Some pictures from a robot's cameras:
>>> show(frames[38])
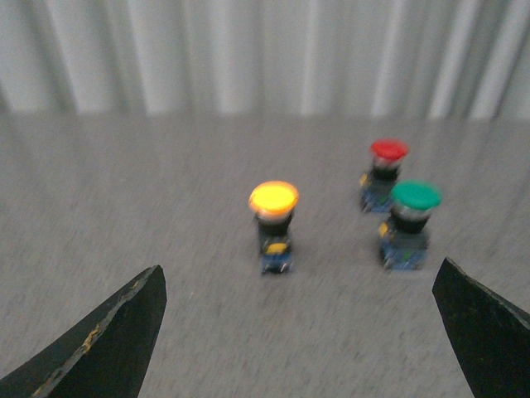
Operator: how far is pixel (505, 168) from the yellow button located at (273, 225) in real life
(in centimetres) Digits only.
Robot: 38.7
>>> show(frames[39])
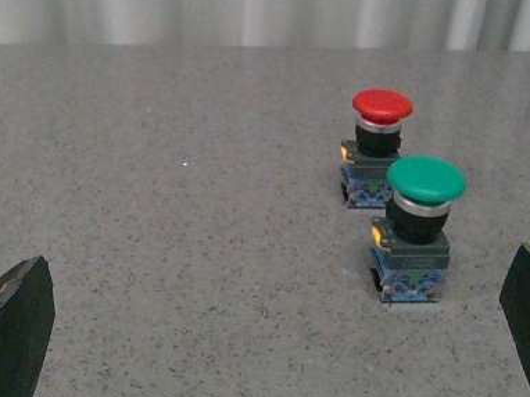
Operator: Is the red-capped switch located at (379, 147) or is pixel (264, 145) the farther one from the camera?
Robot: pixel (264, 145)
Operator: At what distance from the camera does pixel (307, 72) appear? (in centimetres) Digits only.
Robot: 59.9
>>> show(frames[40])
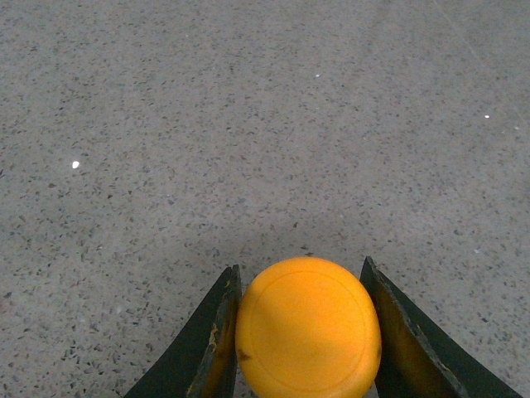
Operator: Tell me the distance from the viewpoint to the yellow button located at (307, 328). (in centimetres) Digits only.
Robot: 7.6
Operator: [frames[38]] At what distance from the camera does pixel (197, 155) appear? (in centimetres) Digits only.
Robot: 50.4
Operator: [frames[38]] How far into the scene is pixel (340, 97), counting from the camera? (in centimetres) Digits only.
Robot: 66.3
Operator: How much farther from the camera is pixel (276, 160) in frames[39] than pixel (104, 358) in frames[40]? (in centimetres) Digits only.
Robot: 30.2
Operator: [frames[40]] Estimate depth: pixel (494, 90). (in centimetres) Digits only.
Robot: 26.8
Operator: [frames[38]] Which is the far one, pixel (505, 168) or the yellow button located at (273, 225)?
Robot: pixel (505, 168)
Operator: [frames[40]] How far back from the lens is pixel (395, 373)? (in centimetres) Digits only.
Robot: 7.2
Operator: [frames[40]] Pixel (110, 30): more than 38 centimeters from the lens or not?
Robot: no
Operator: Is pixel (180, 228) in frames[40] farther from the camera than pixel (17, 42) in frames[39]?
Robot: no
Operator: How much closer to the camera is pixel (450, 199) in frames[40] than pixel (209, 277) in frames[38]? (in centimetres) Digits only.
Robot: 8.9
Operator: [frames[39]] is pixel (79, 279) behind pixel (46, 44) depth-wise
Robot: no
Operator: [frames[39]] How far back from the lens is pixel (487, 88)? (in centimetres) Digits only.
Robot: 58.4
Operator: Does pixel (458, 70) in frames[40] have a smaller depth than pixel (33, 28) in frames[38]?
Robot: yes
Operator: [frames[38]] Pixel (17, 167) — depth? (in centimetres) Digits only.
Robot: 47.7
